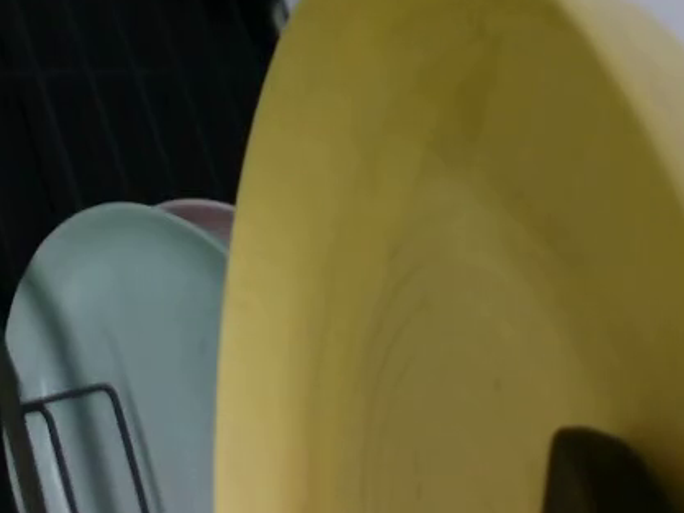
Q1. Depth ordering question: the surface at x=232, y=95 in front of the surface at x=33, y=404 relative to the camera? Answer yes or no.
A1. no

